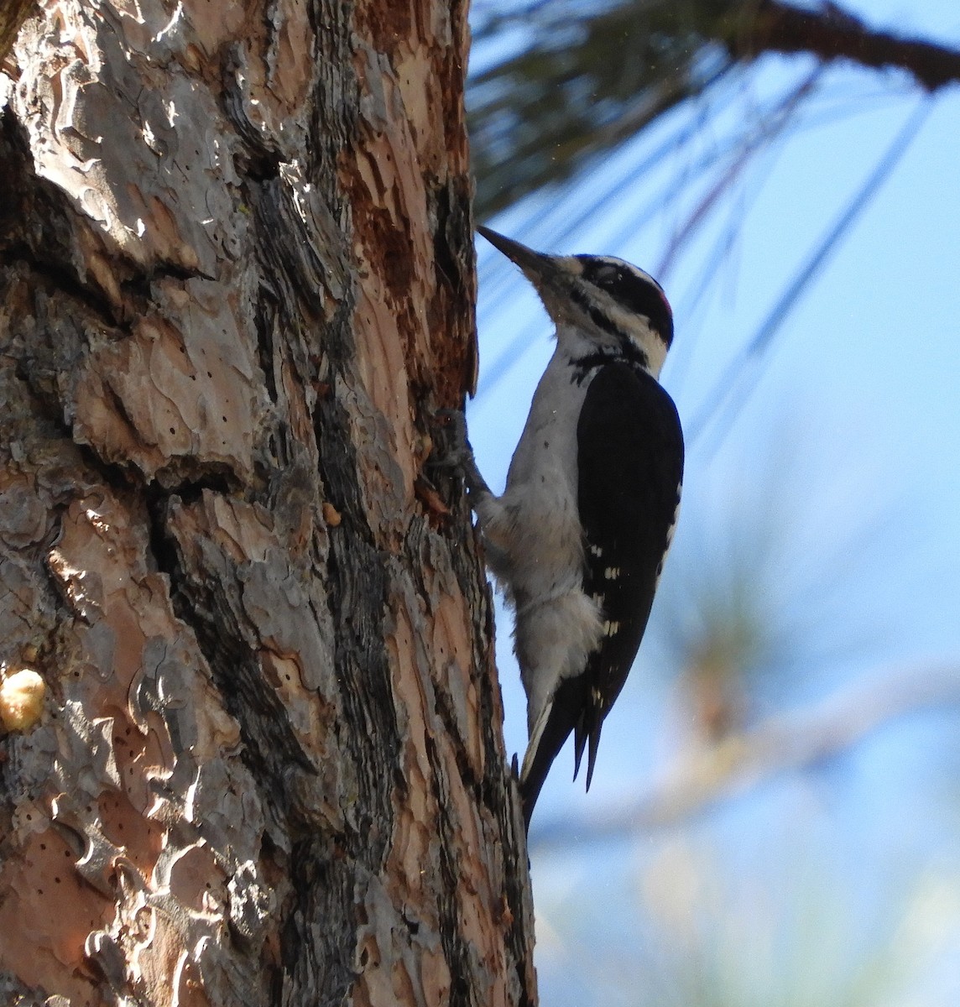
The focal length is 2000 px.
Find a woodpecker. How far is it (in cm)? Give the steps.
Position in the image: (583, 498)
Endpoints: (527, 824), (603, 256)
Span in pixels = √((603 − 527)² + (824 − 256)²) = 573 px
True span ≈ 18.7 cm
Distance = focal length × true span ÷ span in pixels = 2000 × 18.7 ÷ 573 = 65.3 cm
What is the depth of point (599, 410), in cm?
65.7
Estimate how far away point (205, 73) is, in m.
0.48
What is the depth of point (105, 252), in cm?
44.5
